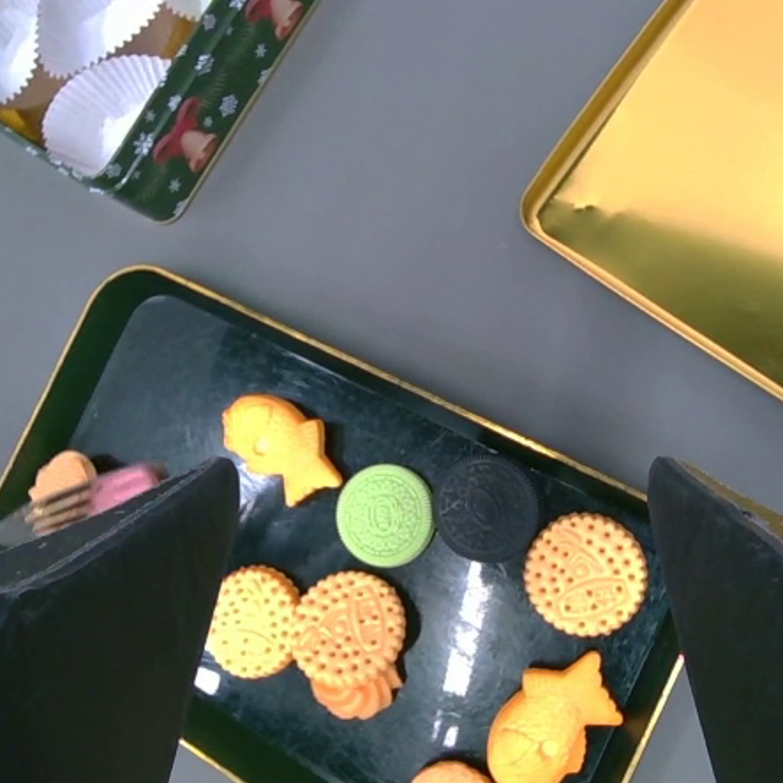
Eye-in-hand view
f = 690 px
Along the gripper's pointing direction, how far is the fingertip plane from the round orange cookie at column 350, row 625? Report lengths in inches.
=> 1 in
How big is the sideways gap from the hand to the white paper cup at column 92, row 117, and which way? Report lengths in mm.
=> left 180 mm
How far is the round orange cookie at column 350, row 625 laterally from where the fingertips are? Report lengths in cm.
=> left 4 cm
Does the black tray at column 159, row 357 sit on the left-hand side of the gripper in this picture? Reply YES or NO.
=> YES
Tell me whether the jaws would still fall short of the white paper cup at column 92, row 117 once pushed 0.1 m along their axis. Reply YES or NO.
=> YES
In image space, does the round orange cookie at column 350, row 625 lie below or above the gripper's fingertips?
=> below
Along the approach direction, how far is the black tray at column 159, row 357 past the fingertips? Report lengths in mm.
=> 154 mm
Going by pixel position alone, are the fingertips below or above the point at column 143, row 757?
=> above
